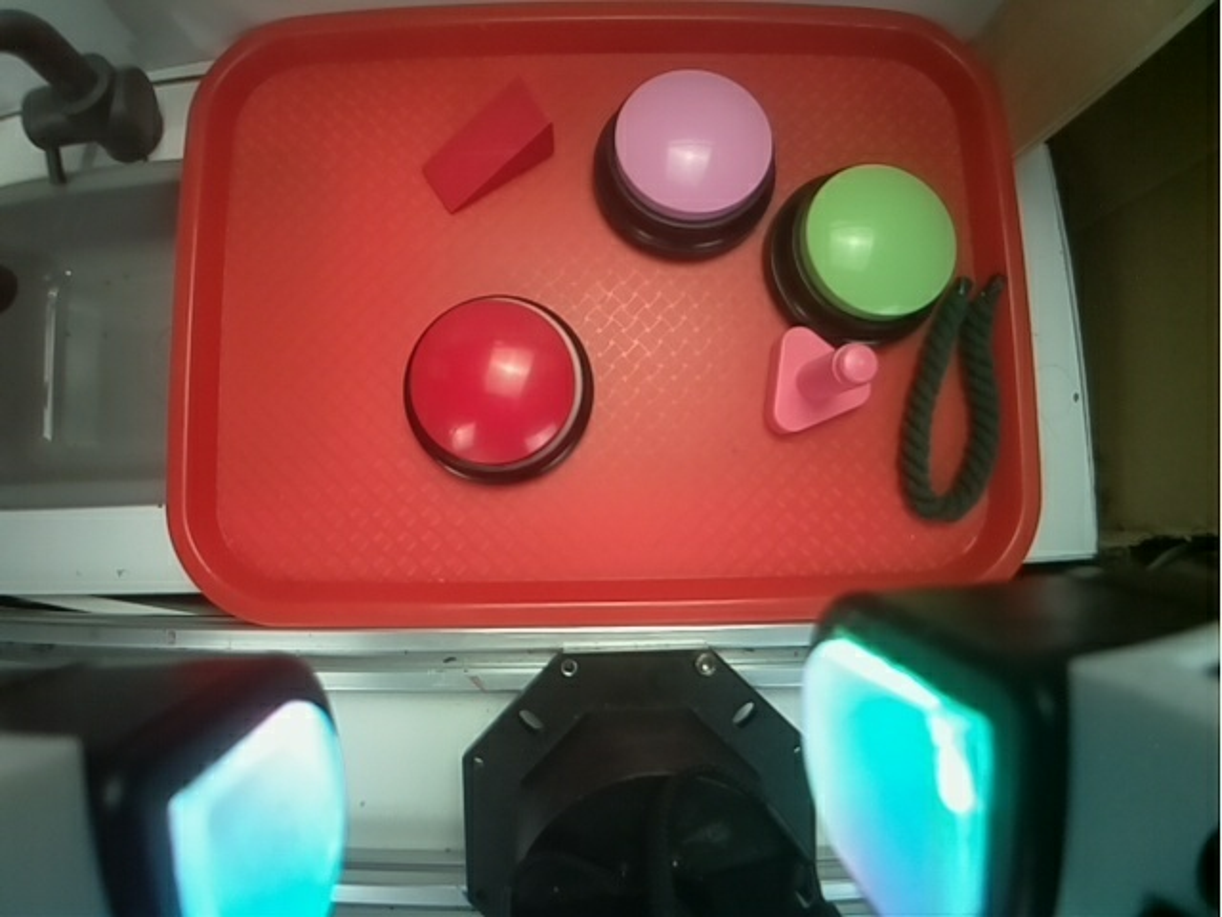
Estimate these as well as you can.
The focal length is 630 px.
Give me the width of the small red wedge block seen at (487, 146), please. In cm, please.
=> 3.3
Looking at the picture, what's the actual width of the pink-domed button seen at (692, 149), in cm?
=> 7.0
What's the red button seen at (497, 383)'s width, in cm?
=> 7.4
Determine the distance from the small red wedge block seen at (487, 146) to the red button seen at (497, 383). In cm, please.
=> 12.0
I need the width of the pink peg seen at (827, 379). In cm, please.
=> 4.4
